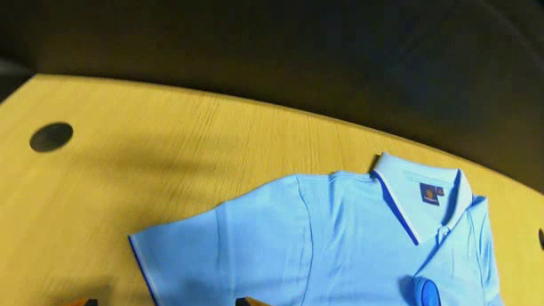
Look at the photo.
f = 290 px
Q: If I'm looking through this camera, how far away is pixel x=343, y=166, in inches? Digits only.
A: 12.3
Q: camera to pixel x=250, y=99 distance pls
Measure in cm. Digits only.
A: 34.5
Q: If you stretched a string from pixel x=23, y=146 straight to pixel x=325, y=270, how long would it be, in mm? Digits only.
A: 341
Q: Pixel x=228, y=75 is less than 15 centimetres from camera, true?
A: No.
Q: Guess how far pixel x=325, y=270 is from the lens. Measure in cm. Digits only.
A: 22.4
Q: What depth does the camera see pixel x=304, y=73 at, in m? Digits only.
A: 0.299
